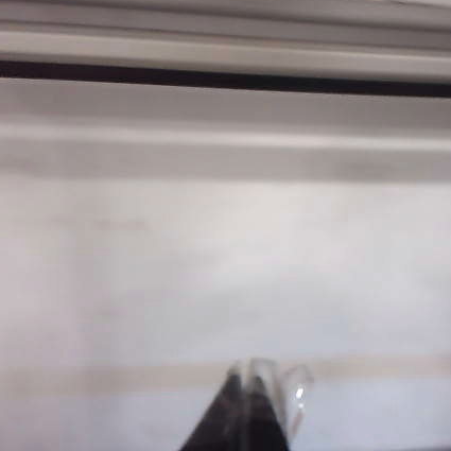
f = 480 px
Does the TCP fall short of the tray at pixel (x=260, y=42) after 40 centimetres along its heading? (Y/N)
N
How far vertically does the tray at pixel (x=260, y=42) sit from the gripper's forward line, in the gripper's own frame?
up: 0.8 centimetres
